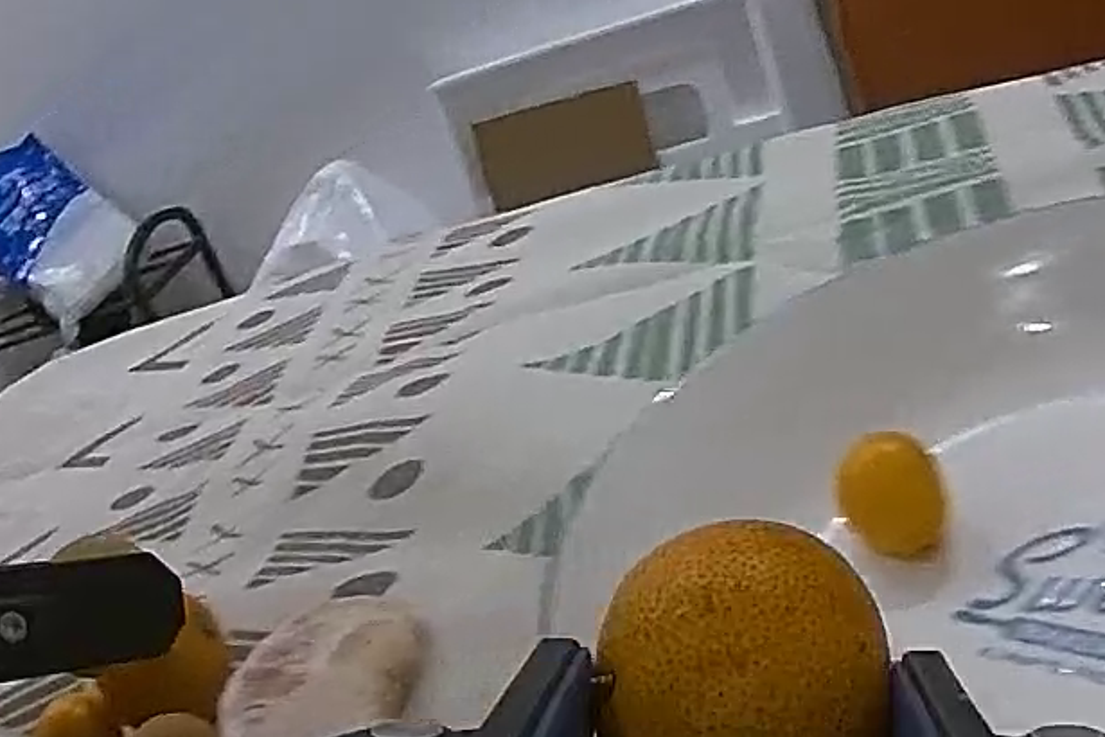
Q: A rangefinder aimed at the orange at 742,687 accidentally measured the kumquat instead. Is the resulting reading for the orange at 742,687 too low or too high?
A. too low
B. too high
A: B
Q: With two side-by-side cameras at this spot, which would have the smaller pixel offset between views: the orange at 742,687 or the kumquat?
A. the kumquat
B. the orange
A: A
